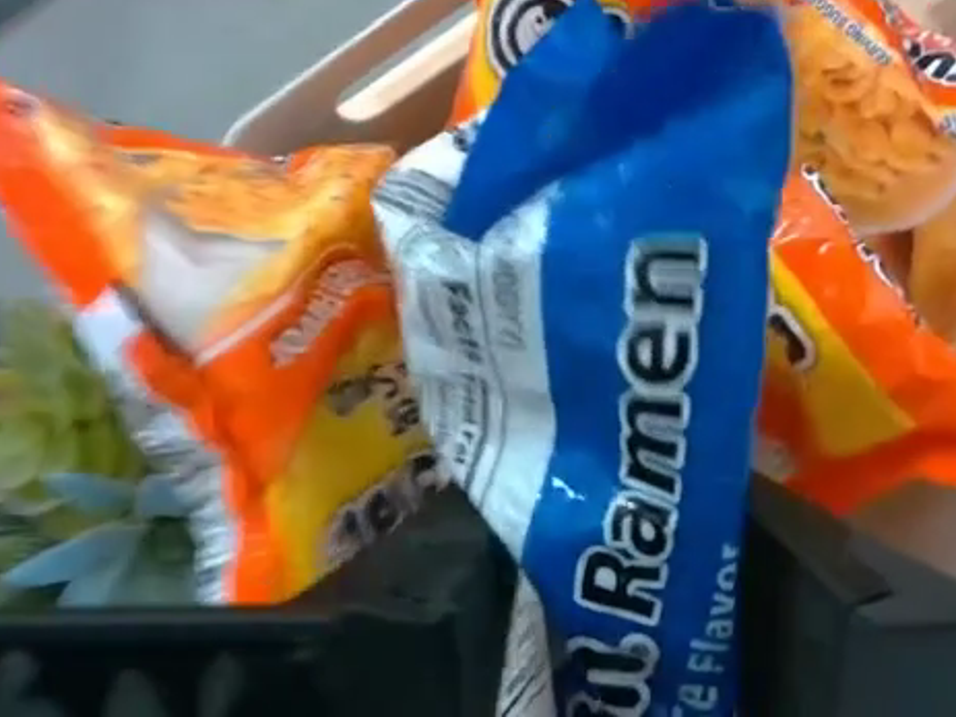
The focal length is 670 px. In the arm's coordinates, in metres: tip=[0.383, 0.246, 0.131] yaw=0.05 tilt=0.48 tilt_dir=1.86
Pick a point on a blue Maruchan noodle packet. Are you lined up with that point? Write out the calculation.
Blue Maruchan noodle packet: at (579, 211)
Where the gripper would land: (602, 467)
Error right in the picture ≈ 0.000 m
Error up in the picture ≈ 0.027 m
Picture right, in the arm's axes = (cos(yaw), sin(yaw)) = (cos(0.05), sin(0.05)) = (0.999, 0.050)
Picture up, in the arm's axes = (-sin(yaw), cos(yaw)) = (-0.050, 0.999)
Move = error right * picture right + error up * picture up = 0.000 * (0.999, 0.050) + 0.027 * (-0.050, 0.999) = (-0.001, 0.027) m
Target = tip + move = (0.383, 0.246) + (-0.001, 0.027) = (0.382, 0.273) m
Distance to move = sqrt((-0.001)^2 + 0.027^2) = 0.027 m
Lined up (within 0.02 m)? 0.027 >= 0.02, so no
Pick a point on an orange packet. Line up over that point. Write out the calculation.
Orange packet: at (207, 251)
Where the gripper would land: (602, 467)
Error right in the picture ≈ -0.063 m
Error up in the picture ≈ 0.035 m
Picture right, in the arm's axes = (cos(yaw), sin(yaw)) = (cos(0.05), sin(0.05)) = (0.999, 0.050)
Picture up, in the arm's axes = (-sin(yaw), cos(yaw)) = (-0.050, 0.999)
Move = error right * picture right + error up * picture up = -0.063 * (0.999, 0.050) + 0.035 * (-0.050, 0.999) = (-0.065, 0.032) m
Target = tip + move = (0.383, 0.246) + (-0.065, 0.032) = (0.318, 0.278) m
Distance to move = sqrt((-0.065)^2 + 0.032^2) = 0.072 m
Lined up before moving (within 0.02 m)? 0.072 >= 0.02, so no
